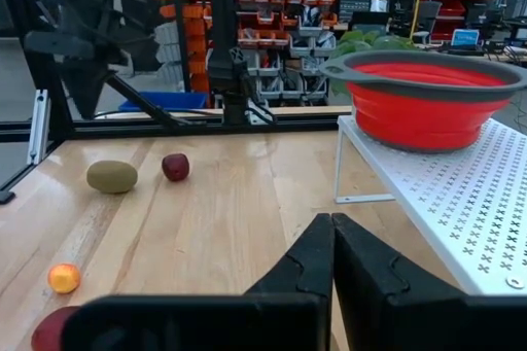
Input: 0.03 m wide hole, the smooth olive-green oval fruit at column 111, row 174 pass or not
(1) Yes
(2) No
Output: (2) No
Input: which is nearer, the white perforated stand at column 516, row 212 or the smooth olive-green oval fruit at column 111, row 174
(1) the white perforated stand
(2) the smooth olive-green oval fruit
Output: (1) the white perforated stand
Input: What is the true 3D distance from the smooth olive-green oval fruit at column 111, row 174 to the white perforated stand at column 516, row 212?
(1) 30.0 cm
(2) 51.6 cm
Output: (2) 51.6 cm
